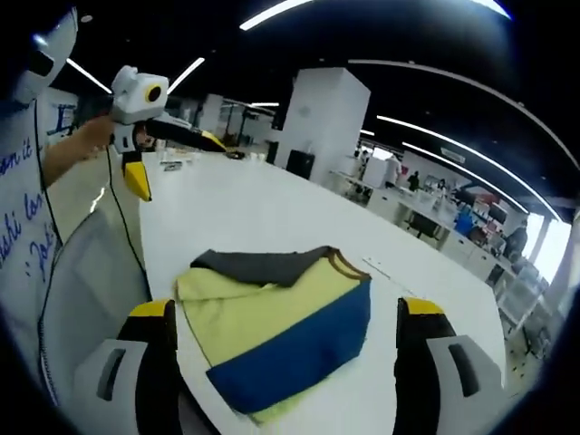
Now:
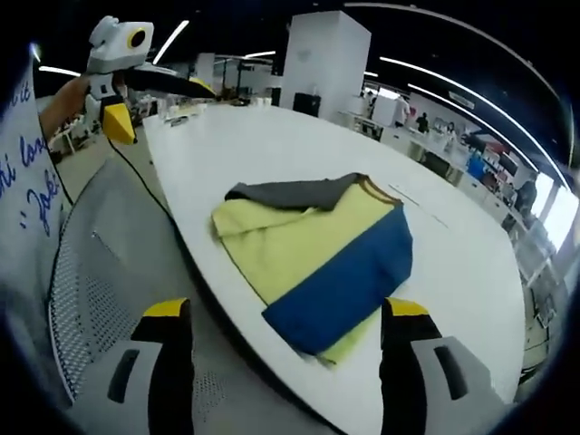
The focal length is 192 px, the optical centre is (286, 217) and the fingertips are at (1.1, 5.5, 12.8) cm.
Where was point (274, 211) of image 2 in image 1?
[234, 283]
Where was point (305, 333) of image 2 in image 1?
[244, 395]
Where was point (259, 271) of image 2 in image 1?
[210, 336]
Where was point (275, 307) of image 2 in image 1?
[219, 369]
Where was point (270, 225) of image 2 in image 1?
[228, 296]
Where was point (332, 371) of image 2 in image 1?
[260, 427]
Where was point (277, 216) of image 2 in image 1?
[237, 288]
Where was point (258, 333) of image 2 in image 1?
[200, 387]
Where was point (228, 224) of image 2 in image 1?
[189, 291]
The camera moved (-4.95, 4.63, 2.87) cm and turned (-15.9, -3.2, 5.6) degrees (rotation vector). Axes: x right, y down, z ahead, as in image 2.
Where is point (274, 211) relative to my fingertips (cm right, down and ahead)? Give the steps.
Same point in image 1: (234, 283)
Lens distortion: too large to triangulate
Depth by eye ≈ 34.7 cm
Right of the camera = (x − centre x) × depth / focal length = (274 − 286) × 34.7 / 192 = -2.2 cm
Down from the camera = (y − centre y) × depth / focal length = (211 − 217) × 34.7 / 192 = -1.1 cm
From the fingertips = (right, down, depth) − fingertips = (-2.2, -1.1, 34.7) − (1.1, 5.5, 12.8) = (-3.3, -6.6, 21.9) cm
If I closed now, would that point be between the fingertips? no
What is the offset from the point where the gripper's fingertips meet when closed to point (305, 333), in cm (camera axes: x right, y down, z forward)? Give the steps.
Same point in image 1: (244, 395)
Lens distortion: too large to triangulate
Depth by eye ≈ 19.1 cm
Right of the camera ≈ 2.2 cm
Down from the camera ≈ 13.2 cm
From the fingertips = (right, down, depth) − fingertips = (2.2, 13.2, 19.1) − (1.1, 5.5, 12.8) = (1.1, 7.7, 6.3) cm
If I closed now, would that point be between the fingertips? no
